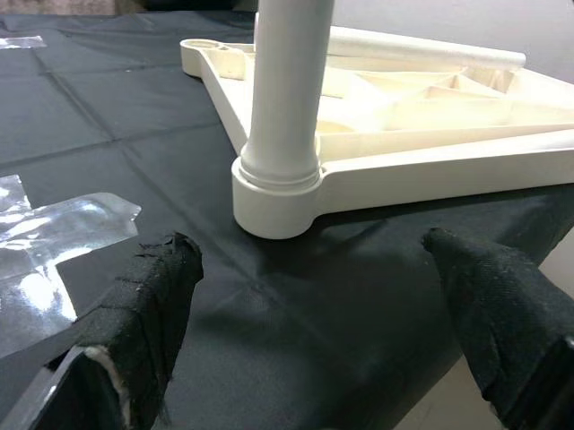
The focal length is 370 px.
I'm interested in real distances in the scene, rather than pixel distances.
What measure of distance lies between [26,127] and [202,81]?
192mm

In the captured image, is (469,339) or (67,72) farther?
(67,72)

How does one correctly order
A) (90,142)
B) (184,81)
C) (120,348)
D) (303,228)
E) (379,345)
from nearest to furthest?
(120,348)
(379,345)
(303,228)
(90,142)
(184,81)

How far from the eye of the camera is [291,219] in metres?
0.21

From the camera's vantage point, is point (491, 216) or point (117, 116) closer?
point (491, 216)

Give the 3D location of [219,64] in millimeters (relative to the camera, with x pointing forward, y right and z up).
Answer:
(404, -76, 170)

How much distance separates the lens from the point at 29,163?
0.28 meters

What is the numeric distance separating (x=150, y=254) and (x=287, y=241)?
0.14 meters

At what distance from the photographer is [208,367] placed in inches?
5.83

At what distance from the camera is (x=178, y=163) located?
0.957 feet

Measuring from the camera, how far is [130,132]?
0.33 meters

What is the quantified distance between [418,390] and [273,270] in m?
0.10

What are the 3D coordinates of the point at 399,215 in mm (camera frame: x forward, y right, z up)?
(252, 79, 0)

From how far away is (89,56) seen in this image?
0.50 metres

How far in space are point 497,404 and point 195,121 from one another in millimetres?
341

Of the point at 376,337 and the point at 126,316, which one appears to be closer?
the point at 126,316

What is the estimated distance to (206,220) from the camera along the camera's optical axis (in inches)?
9.15

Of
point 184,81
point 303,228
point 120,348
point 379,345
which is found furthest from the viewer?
point 184,81

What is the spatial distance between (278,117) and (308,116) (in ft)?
0.05

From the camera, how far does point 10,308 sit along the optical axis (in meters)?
0.16

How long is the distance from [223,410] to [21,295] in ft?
0.38

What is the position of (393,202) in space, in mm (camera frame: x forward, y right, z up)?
(247, 73, 9)

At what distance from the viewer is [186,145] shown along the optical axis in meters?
0.32
